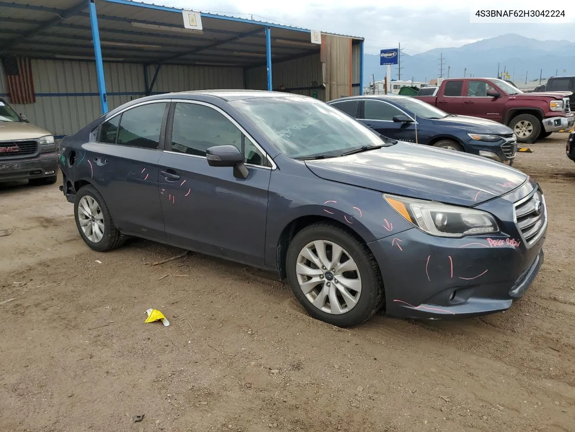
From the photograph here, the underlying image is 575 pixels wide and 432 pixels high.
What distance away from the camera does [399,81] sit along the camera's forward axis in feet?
161

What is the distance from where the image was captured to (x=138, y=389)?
105 inches

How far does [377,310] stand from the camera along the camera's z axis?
3162 millimetres

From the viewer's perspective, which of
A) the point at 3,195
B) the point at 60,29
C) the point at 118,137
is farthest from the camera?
the point at 60,29

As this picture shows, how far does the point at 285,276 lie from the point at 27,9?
1113cm

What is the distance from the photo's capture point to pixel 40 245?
211 inches

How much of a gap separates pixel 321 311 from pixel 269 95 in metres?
2.09

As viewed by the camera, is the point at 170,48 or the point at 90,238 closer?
the point at 90,238

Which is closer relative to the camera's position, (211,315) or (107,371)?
(107,371)

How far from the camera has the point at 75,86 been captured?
62.1 feet

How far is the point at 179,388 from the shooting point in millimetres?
2650

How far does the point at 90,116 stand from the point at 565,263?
19522 millimetres

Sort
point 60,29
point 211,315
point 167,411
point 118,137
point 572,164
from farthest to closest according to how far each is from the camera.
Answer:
point 60,29
point 572,164
point 118,137
point 211,315
point 167,411

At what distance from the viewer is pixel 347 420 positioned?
2.38 meters

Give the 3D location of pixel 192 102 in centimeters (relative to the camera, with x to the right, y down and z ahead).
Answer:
(-83, -98, 403)

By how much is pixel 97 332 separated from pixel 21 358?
487 millimetres

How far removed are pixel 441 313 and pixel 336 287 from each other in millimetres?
702

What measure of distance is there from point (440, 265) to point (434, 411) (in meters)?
0.81

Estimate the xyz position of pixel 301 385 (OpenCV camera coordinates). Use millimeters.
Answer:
(81, 974, 2656)

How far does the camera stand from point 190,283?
411 cm

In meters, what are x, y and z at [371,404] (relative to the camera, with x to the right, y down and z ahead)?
(0.45, 1.01, 2.48)

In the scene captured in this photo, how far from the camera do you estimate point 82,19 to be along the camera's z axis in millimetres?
12242
